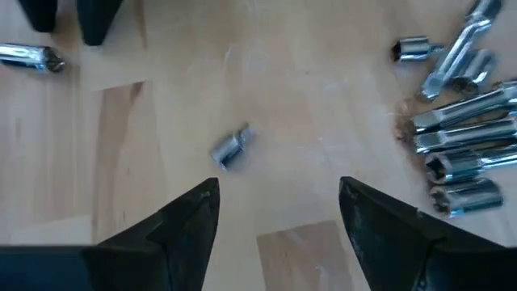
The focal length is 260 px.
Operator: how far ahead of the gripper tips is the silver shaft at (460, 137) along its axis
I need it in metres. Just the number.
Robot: 0.035
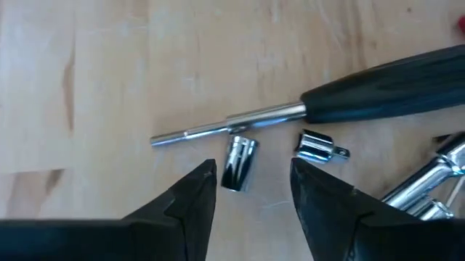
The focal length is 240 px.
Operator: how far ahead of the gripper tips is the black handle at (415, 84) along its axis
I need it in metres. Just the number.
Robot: 0.016
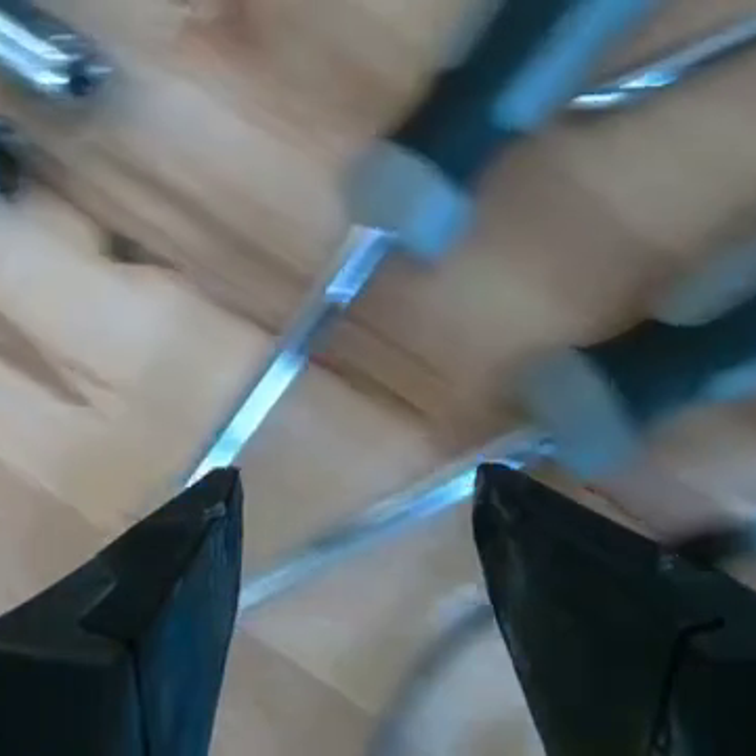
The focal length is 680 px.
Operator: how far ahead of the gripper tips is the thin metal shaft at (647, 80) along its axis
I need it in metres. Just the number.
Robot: 0.037
